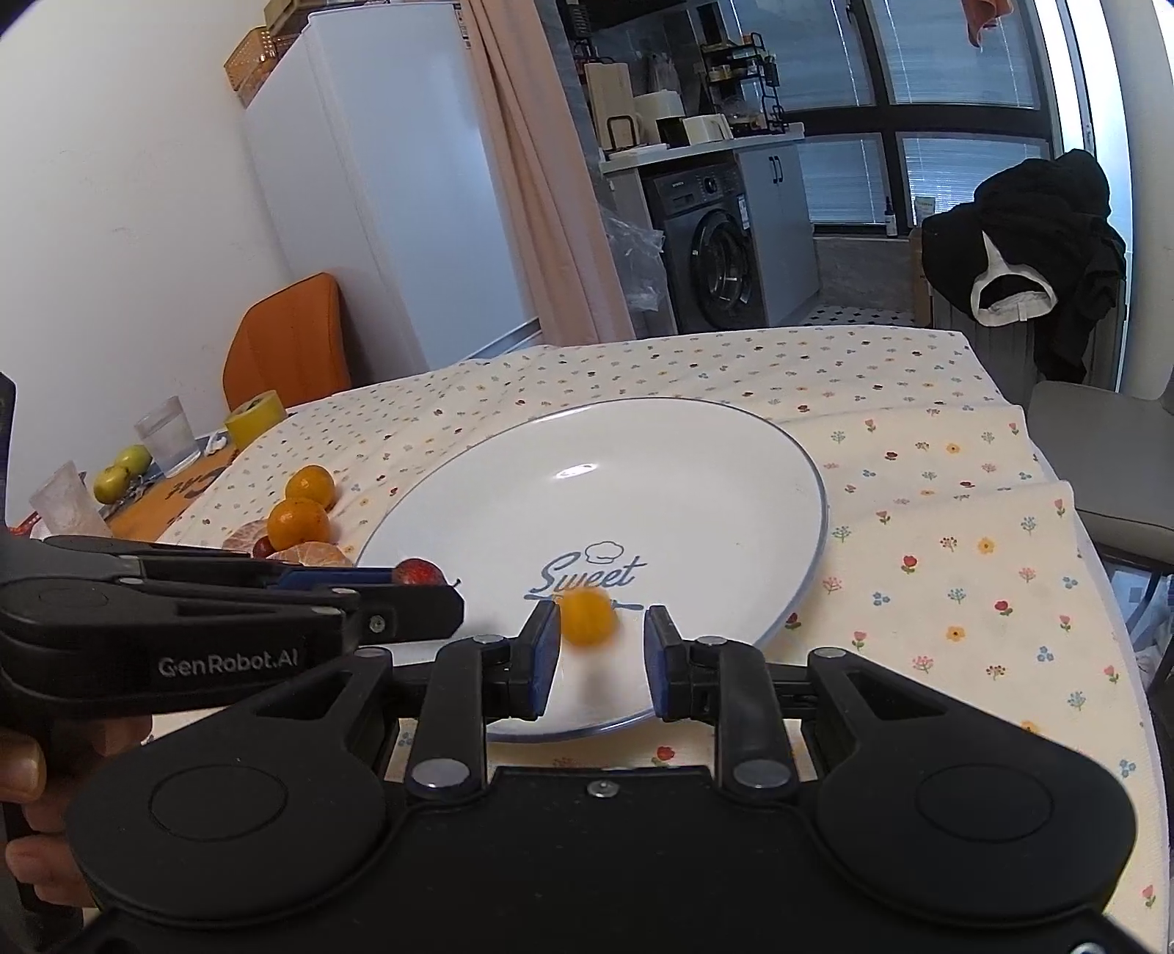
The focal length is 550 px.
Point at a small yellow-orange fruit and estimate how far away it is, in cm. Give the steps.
Location: (585, 617)
Endpoints: (580, 583), (595, 646)
Apparent span = sqrt((595 - 580)^2 + (646 - 583)^2) = 65 px
Actual span: about 2.4 cm
Distance = focal length * actual span / apparent span = 550 * 2.4 / 65 = 20.3 cm
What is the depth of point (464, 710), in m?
0.07
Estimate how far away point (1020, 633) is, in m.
0.15
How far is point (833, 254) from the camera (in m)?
2.35
